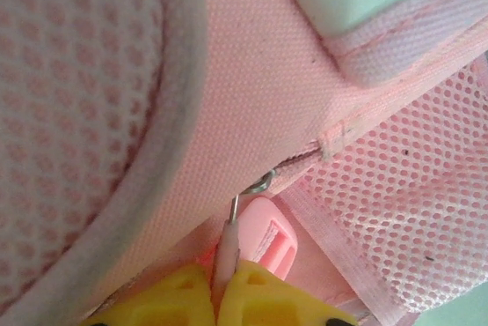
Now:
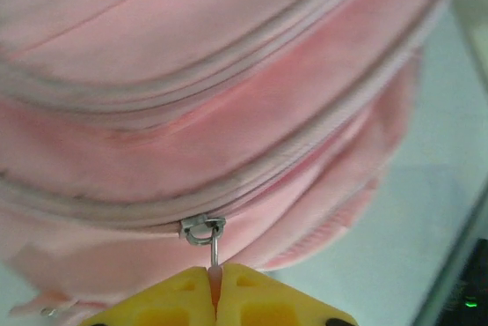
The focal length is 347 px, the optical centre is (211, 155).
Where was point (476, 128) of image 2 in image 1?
out of view
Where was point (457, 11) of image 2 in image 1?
out of view
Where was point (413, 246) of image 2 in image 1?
out of view
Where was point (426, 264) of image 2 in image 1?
out of view
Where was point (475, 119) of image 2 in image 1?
out of view
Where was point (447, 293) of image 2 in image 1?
out of view
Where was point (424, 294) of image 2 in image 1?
out of view
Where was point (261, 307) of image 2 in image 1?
moved
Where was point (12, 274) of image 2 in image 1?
out of view
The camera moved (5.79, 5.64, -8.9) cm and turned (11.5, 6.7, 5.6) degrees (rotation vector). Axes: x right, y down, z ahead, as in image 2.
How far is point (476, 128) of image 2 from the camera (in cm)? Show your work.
Same point in image 1: out of view, so can't triangulate
Depth ~ 45.6 cm
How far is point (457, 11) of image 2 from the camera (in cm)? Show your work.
Same point in image 1: out of view, so can't triangulate
Depth ~ 46.1 cm
